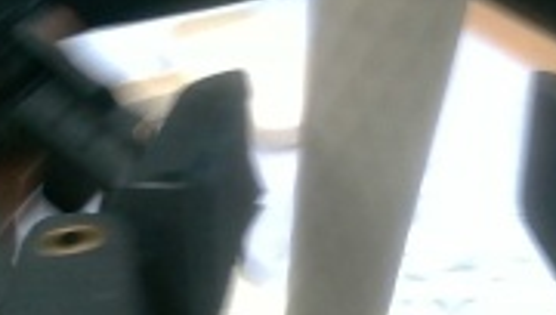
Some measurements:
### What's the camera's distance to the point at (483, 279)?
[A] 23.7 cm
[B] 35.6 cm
[B]

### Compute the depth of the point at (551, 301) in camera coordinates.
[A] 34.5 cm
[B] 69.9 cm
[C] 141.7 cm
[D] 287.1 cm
[A]

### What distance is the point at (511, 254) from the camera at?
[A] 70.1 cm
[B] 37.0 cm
[B]

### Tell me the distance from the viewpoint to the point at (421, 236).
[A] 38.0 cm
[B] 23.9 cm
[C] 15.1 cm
[A]

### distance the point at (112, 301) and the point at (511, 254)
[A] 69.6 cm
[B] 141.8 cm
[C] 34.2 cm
[C]

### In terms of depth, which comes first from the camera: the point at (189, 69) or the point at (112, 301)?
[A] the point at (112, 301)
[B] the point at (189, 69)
[A]

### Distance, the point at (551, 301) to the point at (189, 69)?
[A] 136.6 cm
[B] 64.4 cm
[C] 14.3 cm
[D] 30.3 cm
[D]

